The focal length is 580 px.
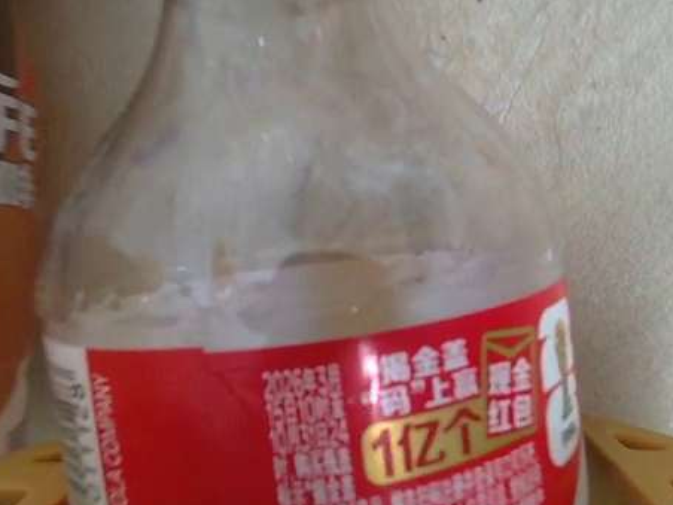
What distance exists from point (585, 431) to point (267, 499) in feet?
0.165

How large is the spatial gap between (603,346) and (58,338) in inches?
3.23

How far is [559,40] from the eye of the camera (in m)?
0.092

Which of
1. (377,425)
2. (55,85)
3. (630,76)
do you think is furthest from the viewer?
(55,85)

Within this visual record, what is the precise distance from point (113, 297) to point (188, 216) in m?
0.011

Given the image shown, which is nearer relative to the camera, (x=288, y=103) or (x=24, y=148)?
(x=288, y=103)

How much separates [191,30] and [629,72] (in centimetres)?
6.8

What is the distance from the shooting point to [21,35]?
0.099 metres

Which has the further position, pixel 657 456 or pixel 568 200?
pixel 568 200

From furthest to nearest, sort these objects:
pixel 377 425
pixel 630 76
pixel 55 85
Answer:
pixel 55 85 → pixel 630 76 → pixel 377 425

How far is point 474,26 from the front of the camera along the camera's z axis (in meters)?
0.095

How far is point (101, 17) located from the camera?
110 mm

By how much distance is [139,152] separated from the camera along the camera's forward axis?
0.233ft

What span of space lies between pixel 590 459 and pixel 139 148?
2.81 inches

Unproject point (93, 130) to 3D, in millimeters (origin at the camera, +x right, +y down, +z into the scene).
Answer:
(-48, -24, 113)

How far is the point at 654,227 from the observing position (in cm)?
9.3

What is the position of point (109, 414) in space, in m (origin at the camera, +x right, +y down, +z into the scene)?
(-0.022, 0.016, 0.058)

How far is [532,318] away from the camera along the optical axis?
0.062 metres

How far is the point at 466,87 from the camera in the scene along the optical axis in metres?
0.097

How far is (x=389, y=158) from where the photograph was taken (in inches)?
2.58

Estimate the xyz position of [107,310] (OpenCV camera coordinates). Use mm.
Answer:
(-24, 6, 61)

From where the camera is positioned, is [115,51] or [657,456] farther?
[115,51]

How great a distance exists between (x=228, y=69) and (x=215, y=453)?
0.046 m
